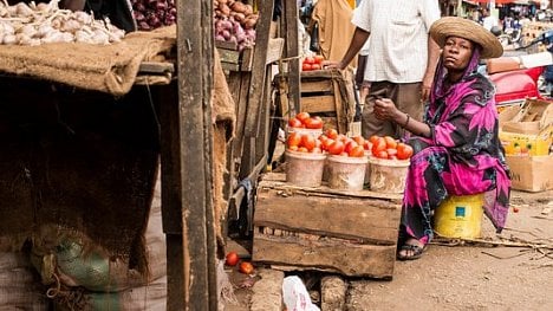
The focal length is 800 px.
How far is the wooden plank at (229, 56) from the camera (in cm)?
488.7
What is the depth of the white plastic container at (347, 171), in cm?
491.8
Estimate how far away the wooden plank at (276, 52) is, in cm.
569.5
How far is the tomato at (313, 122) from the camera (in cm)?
554.9
